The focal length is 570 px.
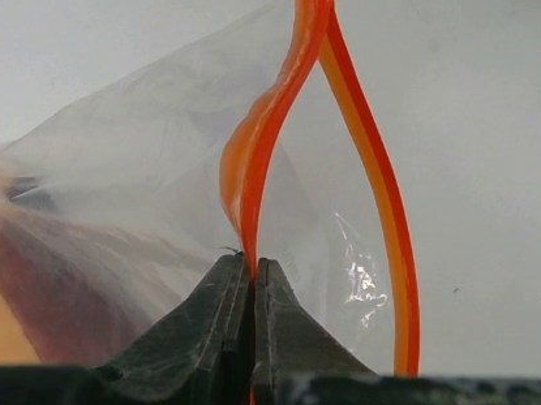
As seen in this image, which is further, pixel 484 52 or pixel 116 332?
pixel 484 52

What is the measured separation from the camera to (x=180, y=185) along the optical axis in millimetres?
364

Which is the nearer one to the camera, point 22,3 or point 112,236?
point 112,236

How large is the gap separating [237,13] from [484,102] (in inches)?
7.45

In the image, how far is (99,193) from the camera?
353 millimetres

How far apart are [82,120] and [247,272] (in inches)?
10.63

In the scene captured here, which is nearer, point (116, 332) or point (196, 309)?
point (196, 309)

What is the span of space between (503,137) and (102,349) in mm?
302

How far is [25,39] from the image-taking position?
38.1 centimetres

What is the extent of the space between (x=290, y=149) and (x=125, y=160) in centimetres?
10.7

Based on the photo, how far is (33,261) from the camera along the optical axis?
326 millimetres

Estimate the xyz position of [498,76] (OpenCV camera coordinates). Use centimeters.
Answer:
(16.9, -9.4, 41.7)

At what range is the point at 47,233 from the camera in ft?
1.093

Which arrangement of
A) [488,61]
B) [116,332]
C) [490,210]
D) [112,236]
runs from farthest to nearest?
[488,61] > [490,210] > [112,236] > [116,332]

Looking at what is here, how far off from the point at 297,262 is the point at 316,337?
258mm

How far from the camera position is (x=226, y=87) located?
38.9 centimetres

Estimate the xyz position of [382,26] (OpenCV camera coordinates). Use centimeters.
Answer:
(8.3, -13.1, 42.0)

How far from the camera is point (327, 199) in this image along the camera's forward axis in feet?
1.208

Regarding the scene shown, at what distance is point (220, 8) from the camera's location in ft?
1.340

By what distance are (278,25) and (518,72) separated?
0.182 meters

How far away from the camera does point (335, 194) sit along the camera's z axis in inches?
14.56

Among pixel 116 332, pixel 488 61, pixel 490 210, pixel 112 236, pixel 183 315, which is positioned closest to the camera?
pixel 183 315

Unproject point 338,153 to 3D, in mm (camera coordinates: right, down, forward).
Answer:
(45, -33, 380)
